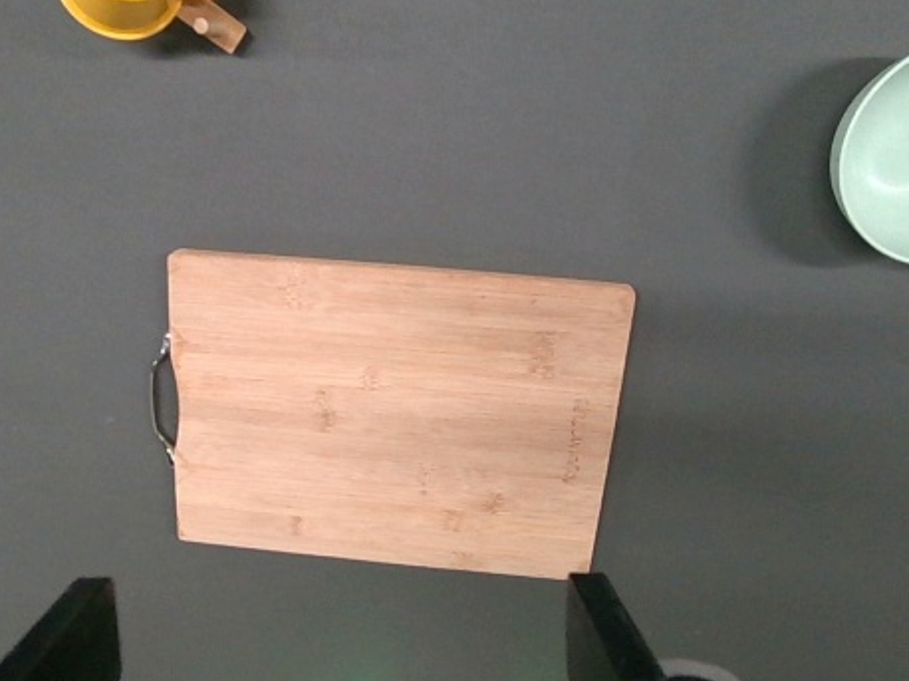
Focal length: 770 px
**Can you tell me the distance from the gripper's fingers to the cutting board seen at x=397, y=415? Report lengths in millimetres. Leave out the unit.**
410

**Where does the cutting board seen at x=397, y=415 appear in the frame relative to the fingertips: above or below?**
above

